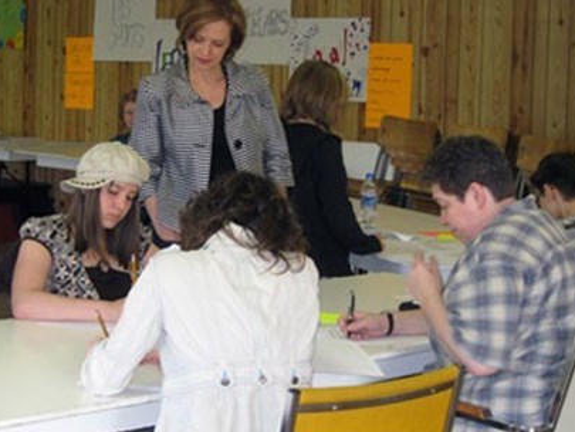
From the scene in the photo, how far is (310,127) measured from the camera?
493cm

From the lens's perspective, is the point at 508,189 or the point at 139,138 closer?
the point at 508,189

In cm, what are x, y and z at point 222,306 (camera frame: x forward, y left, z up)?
(275, 13, -18)

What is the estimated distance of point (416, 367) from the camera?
3.42m

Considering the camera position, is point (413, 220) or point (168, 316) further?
point (413, 220)

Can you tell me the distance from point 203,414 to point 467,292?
2.18 feet

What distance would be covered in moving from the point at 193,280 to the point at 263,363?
0.22 metres

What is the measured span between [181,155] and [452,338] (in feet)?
5.52

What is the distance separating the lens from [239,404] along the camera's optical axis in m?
2.74

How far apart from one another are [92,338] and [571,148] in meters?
4.31

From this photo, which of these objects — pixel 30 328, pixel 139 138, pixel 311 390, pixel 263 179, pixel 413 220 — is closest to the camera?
pixel 311 390

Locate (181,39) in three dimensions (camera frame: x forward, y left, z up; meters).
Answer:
(4.34, 0.34, 0.56)

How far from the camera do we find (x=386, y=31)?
8.32 meters

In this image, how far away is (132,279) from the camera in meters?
3.76

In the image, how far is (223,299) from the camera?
108 inches

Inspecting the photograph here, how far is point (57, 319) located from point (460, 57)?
4.83 m

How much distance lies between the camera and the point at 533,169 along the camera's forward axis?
23.3ft

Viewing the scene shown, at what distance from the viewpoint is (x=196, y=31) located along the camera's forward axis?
4.26 meters

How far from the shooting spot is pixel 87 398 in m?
2.81

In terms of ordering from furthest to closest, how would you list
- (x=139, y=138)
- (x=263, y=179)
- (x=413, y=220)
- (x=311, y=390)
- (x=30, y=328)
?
(x=413, y=220) > (x=139, y=138) > (x=30, y=328) > (x=263, y=179) > (x=311, y=390)

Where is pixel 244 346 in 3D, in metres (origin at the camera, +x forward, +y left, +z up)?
(2.75, 0.09, -0.26)

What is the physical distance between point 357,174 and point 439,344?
17.7 feet
